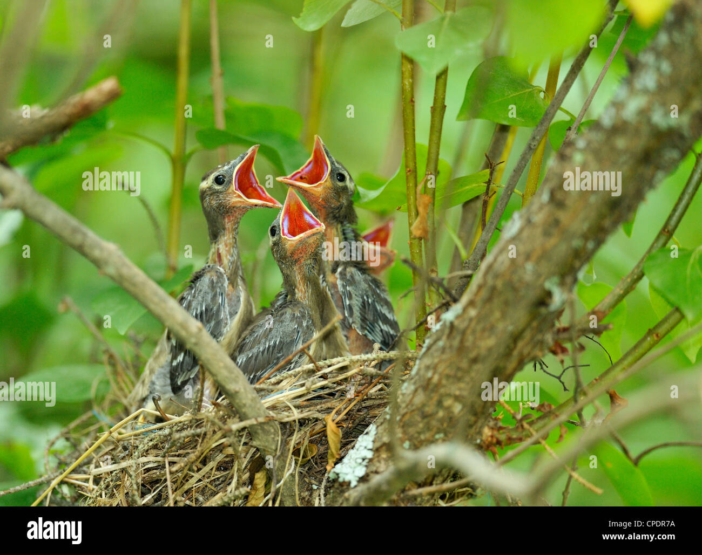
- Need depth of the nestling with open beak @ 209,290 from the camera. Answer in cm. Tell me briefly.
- The z-distance from the camera to the nestling with open beak @ 209,290 is 36.0 cm.
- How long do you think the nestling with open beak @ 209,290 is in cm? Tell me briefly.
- Measured along its longest side, the nestling with open beak @ 209,290 is about 11.0 cm.
